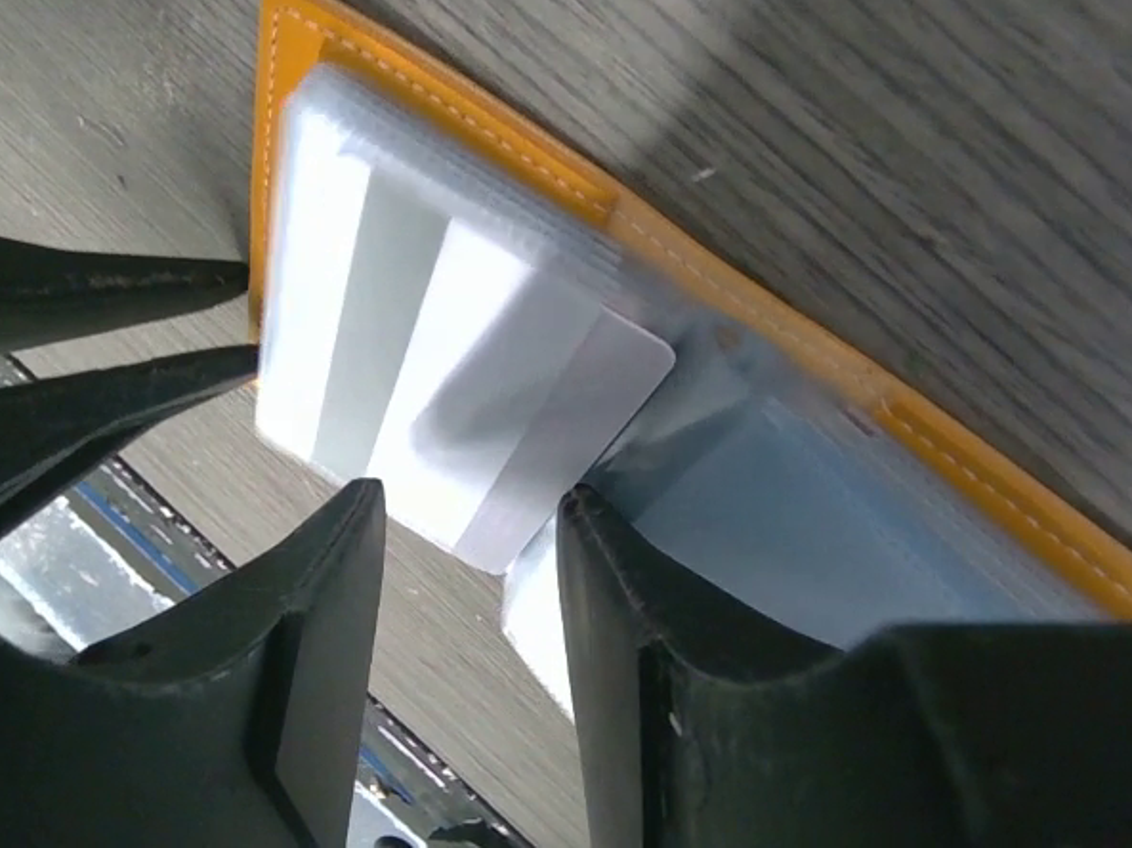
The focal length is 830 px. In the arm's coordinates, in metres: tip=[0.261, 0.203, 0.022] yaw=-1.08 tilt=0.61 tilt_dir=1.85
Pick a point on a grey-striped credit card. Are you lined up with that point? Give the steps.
Grey-striped credit card: at (483, 381)
Where the gripper would land if lowered vertically: (476, 488)
Offset right in the picture ~ 0.002 m
Offset up in the picture ~ 0.029 m
Picture right, in the arm's axes = (cos(yaw), sin(yaw)) = (cos(-1.08), sin(-1.08)) = (0.471, -0.882)
Picture up, in the arm's axes = (-sin(yaw), cos(yaw)) = (0.882, 0.471)
Move = offset right * picture right + offset up * picture up = 0.002 * (0.471, -0.882) + 0.029 * (0.882, 0.471) = (0.027, 0.012) m
Target = tip + move = (0.261, 0.203) + (0.027, 0.012) = (0.288, 0.215) m
Length of the move = sqrt(0.027**2 + 0.012**2) = 0.030 m
Lined up (within 0.02 m)? 0.030 >= 0.02, so no
